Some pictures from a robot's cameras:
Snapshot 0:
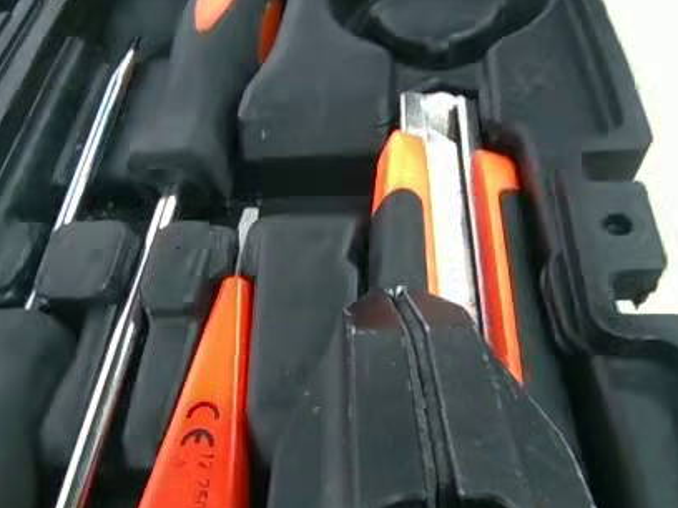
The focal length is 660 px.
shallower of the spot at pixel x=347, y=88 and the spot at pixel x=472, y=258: The spot at pixel x=472, y=258.
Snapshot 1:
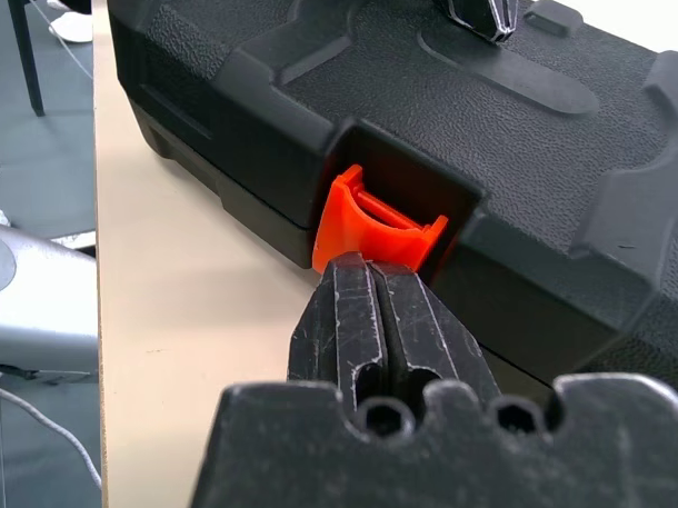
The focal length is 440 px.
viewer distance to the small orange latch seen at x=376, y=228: 0.105 m.
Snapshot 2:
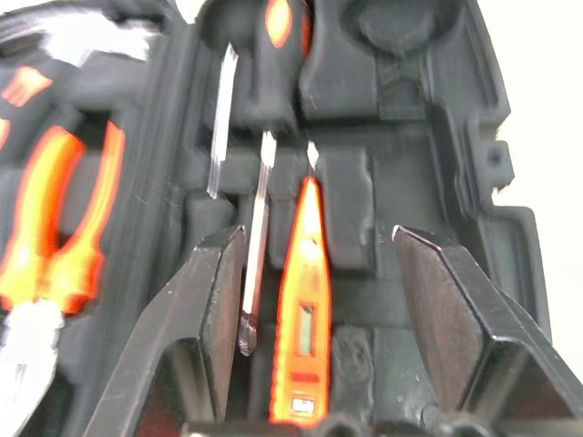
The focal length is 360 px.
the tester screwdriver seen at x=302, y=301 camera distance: 0.122 m.
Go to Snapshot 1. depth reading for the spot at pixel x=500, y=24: 0.142 m.
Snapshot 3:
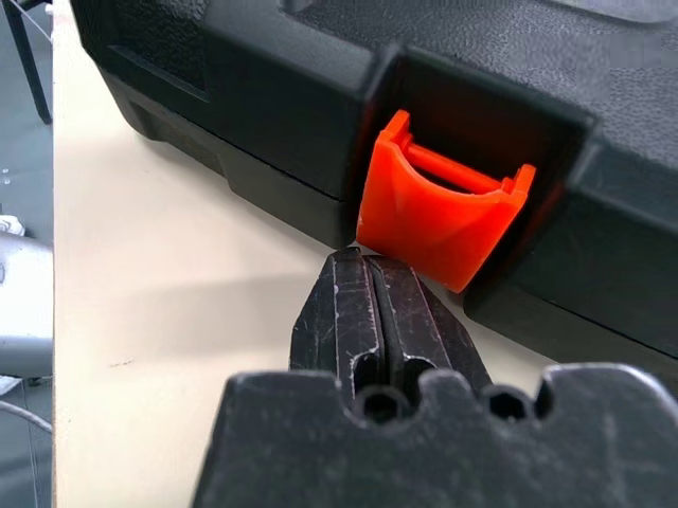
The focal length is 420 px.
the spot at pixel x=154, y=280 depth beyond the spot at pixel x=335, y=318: 0.044 m.
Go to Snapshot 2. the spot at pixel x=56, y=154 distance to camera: 0.170 m.
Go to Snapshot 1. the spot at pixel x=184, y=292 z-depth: 0.147 m.
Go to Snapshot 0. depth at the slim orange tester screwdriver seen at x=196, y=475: 0.101 m.
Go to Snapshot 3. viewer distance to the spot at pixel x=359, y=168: 0.083 m.
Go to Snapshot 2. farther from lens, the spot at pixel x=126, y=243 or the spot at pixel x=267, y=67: The spot at pixel x=267, y=67.
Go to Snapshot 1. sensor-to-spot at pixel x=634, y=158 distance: 0.119 m.
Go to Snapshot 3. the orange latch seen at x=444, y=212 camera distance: 0.073 m.
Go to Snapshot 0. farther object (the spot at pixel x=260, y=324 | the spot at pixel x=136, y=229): The spot at pixel x=136, y=229.
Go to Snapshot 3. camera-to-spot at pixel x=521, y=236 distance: 0.075 m.
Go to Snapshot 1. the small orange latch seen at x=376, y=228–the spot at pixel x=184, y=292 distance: 0.076 m.
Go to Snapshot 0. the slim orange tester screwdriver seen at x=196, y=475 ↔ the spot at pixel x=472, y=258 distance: 0.058 m.
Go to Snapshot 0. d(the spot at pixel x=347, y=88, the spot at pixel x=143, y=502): 0.096 m.
